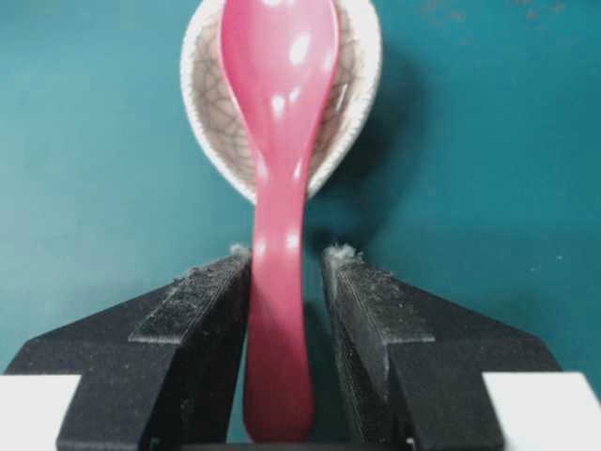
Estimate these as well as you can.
| the spoon seen at <279, 141> to the spot at pixel <55, 150> dist | 0.084 meters |
| the spot at pixel <55, 150> camera range | 0.209 meters |
| the spot at pixel <47, 97> / the spot at pixel <21, 30> distance | 0.037 meters |
| sensor-to-spot at pixel <353, 20> distance | 0.179 meters |
| the spot at pixel <21, 30> z-depth | 0.235 meters |
